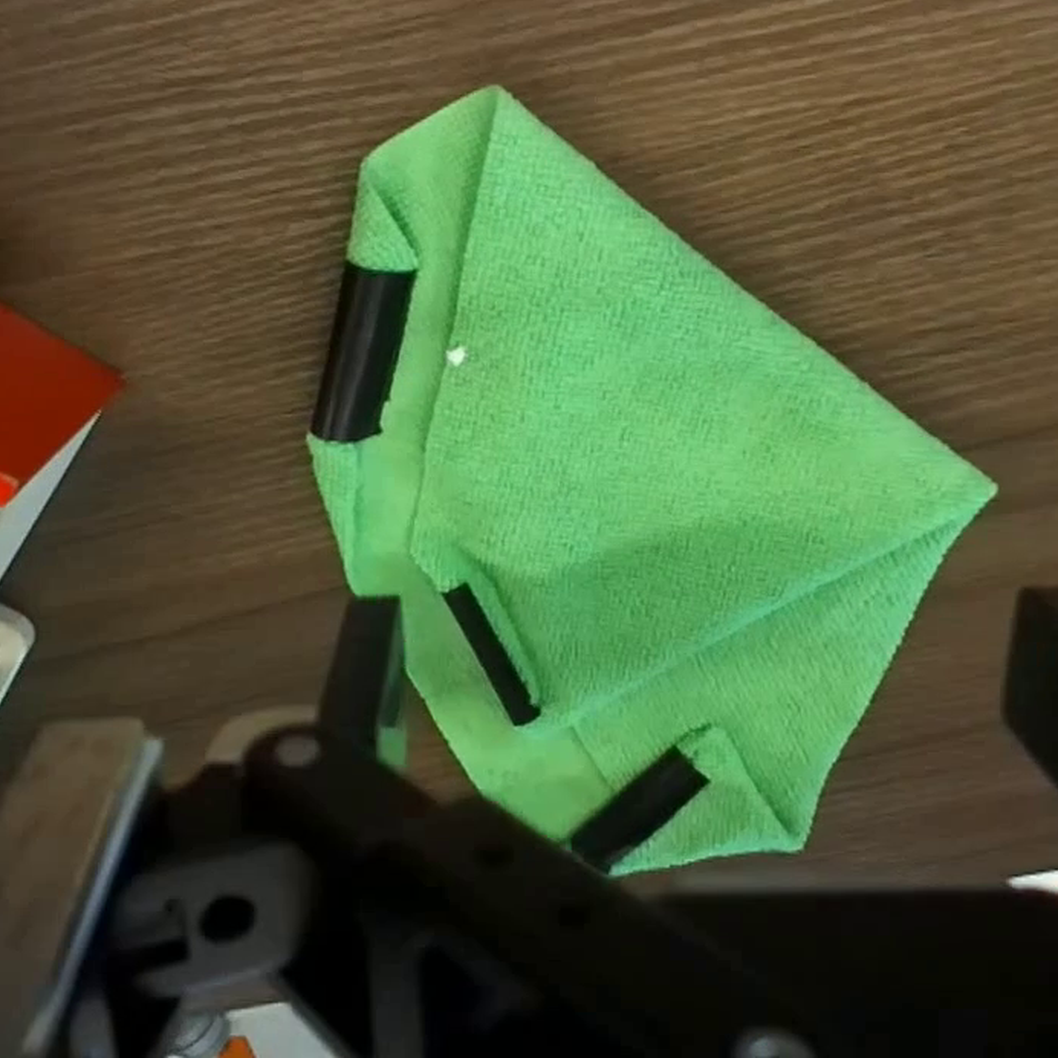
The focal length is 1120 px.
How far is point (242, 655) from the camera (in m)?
0.344
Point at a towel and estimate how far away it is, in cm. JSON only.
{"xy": [661, 402], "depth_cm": 29.6}
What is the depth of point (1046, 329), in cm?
30.1
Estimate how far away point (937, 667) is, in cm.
34.3
